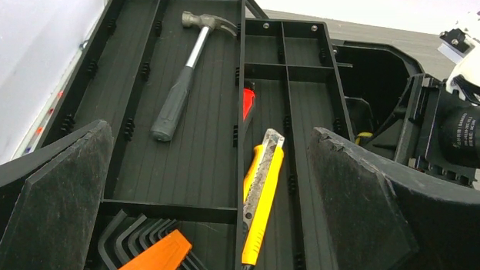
### Should the hand be moved left or right to match up with the yellow utility knife located at column 261, row 179?
right

### Figure out the distance from the fingertips to the hammer located at column 208, row 21. (in centimeters) Number only.
23.1

### After a 2cm push forward along its pointing axis, is the end effector still shy of the yellow utility knife located at column 261, row 179? True or false?
true

